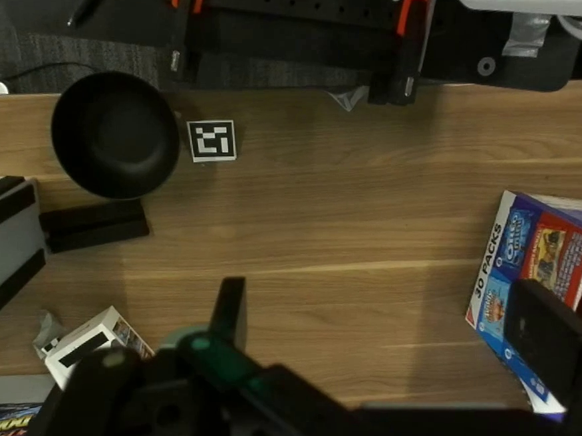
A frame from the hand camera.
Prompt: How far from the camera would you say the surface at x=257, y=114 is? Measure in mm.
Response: The depth is 728 millimetres.

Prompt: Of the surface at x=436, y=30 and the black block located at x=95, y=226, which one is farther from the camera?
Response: Probably the black block located at x=95, y=226.

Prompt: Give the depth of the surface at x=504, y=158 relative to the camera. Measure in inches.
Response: Around 30.5 inches.

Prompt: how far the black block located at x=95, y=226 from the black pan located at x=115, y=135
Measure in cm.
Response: Close to 14.9 centimetres.

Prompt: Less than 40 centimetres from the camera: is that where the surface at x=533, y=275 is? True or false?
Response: False

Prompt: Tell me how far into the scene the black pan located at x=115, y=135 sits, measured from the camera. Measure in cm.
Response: Close to 72.0 centimetres.

